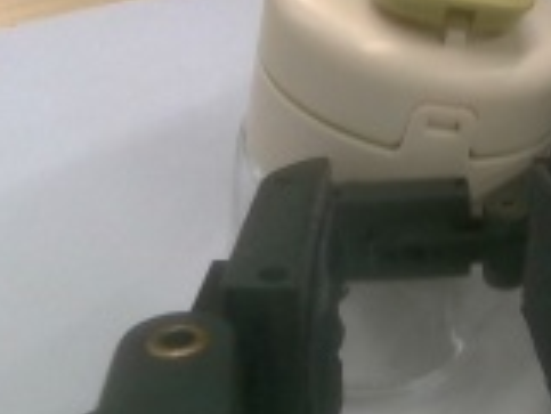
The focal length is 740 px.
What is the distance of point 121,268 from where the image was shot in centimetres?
24.9

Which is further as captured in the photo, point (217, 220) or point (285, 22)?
point (217, 220)

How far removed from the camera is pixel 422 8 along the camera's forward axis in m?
0.147

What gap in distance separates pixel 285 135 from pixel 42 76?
19.1 cm

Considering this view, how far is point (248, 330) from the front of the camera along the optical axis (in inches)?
3.00

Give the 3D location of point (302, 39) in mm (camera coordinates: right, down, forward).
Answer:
(6, -36, 158)

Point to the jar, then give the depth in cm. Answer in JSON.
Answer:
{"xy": [398, 330], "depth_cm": 19.6}

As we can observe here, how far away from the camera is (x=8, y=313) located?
0.758 feet

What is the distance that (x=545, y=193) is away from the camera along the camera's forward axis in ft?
0.309

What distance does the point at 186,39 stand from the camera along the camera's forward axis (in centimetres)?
36.9

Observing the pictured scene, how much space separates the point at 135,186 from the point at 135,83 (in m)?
0.071

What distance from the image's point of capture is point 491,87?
0.489ft

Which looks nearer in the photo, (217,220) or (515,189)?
(515,189)

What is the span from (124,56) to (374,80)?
22.1cm

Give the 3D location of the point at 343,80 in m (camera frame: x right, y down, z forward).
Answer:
(0.015, -0.027, 0.154)

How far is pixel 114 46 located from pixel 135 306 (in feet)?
0.527

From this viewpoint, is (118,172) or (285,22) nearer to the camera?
(285,22)

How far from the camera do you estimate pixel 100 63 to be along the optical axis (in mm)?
342
